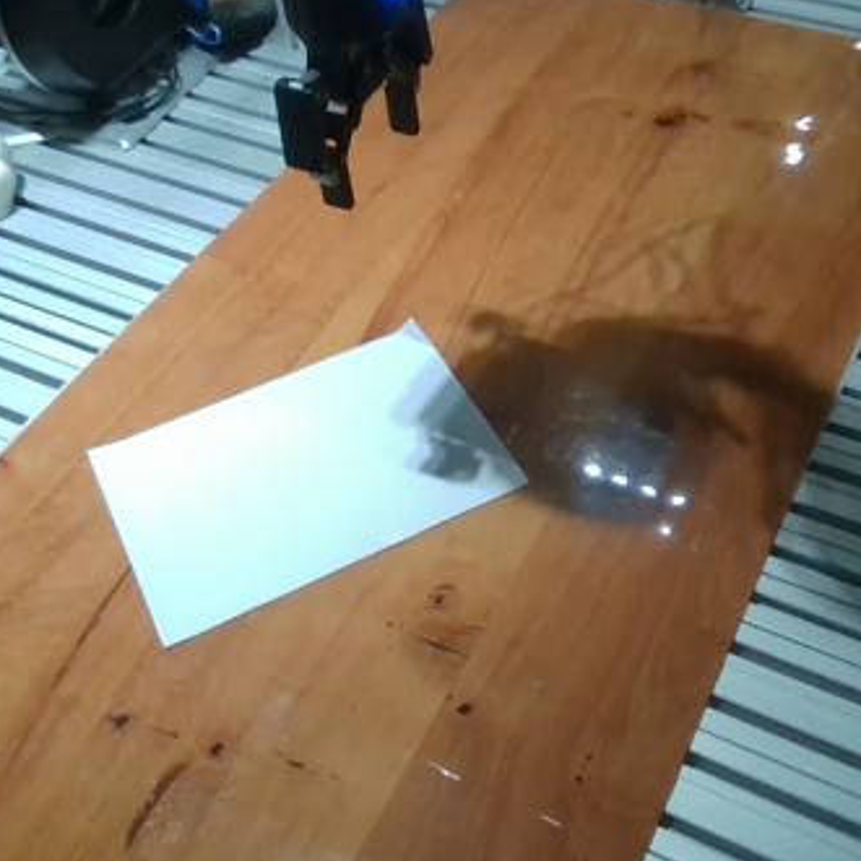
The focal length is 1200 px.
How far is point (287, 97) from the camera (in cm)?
73.1
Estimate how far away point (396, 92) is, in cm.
84.1
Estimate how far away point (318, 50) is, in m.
0.73
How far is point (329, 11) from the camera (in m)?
0.71
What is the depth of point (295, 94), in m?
0.73
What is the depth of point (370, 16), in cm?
72.1
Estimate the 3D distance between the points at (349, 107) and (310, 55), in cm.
4.0
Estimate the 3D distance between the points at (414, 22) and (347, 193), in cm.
12.7
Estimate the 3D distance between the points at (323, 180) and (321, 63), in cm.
7.9
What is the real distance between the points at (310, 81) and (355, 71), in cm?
3.7
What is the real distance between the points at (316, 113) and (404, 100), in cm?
12.3
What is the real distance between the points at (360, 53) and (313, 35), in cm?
4.0
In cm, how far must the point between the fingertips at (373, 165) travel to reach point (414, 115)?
4.7
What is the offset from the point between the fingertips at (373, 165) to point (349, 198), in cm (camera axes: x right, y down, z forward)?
-1.1, 3.0, -3.6
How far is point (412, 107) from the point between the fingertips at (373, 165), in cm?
5.0
